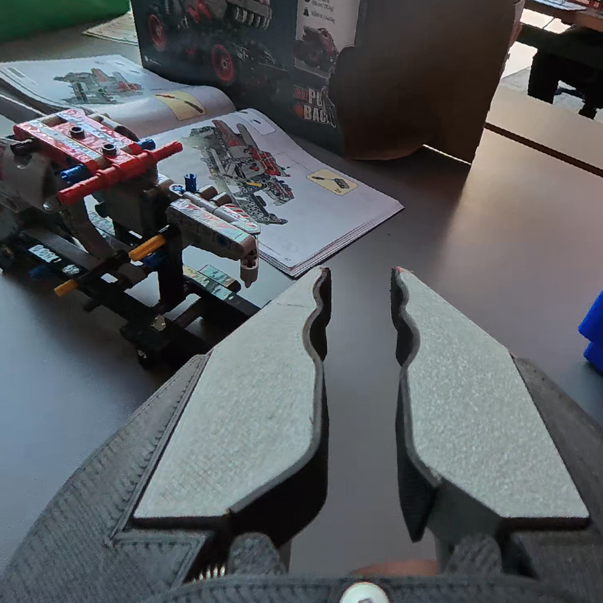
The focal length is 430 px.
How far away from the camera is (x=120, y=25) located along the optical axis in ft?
1.951

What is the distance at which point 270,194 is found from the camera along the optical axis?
337 mm

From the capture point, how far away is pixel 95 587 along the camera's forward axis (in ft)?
0.193

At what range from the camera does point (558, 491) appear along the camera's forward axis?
6.1cm

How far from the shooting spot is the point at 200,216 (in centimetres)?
18.9

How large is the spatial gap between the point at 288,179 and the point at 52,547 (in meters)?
0.320

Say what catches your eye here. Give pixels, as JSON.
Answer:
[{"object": "half-built truck", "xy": [98, 199]}]

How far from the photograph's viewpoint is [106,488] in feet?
0.235

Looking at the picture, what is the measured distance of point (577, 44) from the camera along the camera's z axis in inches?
54.30

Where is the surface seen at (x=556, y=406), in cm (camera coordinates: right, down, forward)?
(4.9, 2.0, 7.6)

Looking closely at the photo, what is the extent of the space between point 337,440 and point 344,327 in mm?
70

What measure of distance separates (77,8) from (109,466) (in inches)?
26.04

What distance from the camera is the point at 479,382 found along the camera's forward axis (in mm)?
83

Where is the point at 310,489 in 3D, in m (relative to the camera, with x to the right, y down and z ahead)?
(0.002, 0.031, 0.072)
